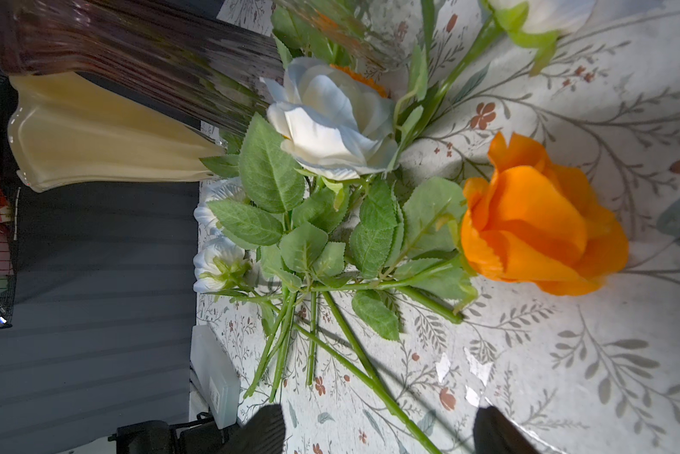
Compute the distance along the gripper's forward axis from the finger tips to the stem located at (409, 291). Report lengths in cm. 11.1 centimetres in the pointing direction.
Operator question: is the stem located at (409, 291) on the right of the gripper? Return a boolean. True
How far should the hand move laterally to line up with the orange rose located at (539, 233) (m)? It's 0.057 metres right.
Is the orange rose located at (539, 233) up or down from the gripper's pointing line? Shift up.
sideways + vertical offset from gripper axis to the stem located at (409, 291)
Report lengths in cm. The gripper should go 1.8 centimetres right and 2.6 centimetres down.
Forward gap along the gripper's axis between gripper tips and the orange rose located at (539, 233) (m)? The orange rose located at (539, 233): 0.036 metres.
